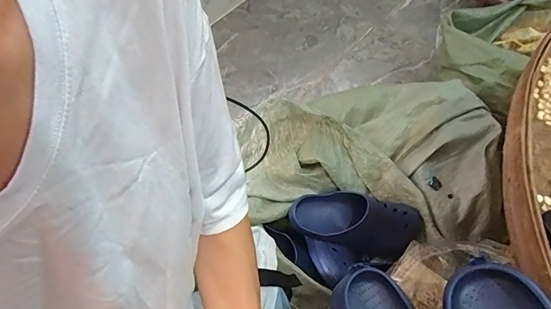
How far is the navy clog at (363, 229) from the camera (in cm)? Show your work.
Opposite edges: (290, 207), (417, 237)
Real size ≈ 29.2 cm
Size in pixels = √((417 - 290)² + (237 - 207)²) = 130 px
Focal length ≈ 370 px
Depth = focal length × real size / size in pixels = 370 × 29.2 / 130 = 83.1 cm
